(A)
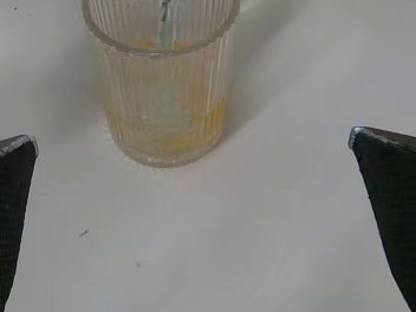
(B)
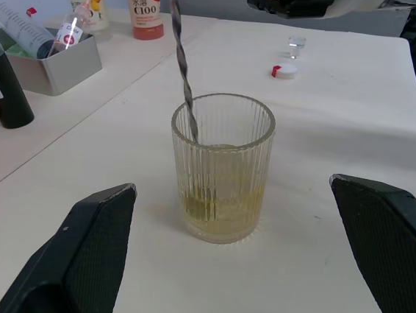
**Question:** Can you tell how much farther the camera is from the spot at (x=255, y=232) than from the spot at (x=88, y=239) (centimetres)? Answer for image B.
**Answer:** 16.9 centimetres

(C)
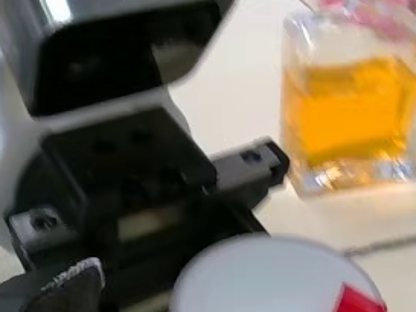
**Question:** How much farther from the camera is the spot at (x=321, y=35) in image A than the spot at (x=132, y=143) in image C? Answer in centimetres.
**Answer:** 15.6 centimetres

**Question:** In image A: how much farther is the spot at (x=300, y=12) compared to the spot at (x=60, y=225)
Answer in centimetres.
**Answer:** 8.6 centimetres

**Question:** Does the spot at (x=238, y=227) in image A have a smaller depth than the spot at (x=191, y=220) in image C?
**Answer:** no

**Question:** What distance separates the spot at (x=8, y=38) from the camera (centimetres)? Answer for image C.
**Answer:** 12.4 centimetres

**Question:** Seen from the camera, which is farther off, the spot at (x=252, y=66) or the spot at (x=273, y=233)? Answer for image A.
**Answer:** the spot at (x=252, y=66)

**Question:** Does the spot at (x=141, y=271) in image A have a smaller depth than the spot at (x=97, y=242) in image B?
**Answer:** no

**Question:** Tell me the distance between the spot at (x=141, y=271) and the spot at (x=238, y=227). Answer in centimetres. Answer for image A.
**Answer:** 5.4 centimetres

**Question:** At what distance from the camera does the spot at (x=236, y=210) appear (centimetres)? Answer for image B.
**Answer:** 20.6 centimetres

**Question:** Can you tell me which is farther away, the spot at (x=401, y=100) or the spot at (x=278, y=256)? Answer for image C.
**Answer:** the spot at (x=401, y=100)

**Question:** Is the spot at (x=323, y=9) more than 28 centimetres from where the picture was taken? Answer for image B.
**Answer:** no

